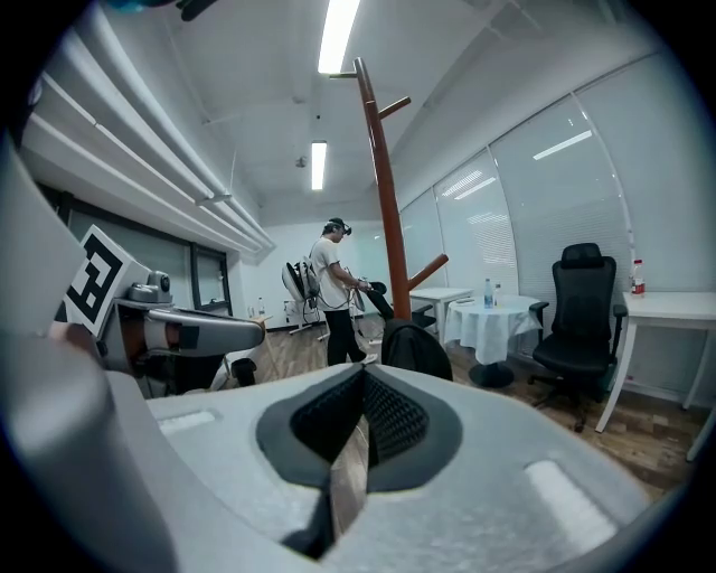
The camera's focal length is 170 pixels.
Which has more distance from the camera: the point at (241, 379) or the garment @ (414, 349)?
Answer: The point at (241, 379).
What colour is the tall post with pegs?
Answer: Reddish brown
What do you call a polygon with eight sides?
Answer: A polygon with eight sides is called an octagon.
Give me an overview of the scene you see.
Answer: You are in a bright indoor room with a wood-look floor, pipes along the left side and glass panels along the right. A person in a white top and dark trousers stands near the middle, wearing a device on their head. There are also a tall post with pegs, a black office chair and some tables.
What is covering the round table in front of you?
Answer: A pale tablecloth is draped over it.
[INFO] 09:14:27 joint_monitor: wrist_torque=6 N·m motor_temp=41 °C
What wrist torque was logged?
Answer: 6 N·m
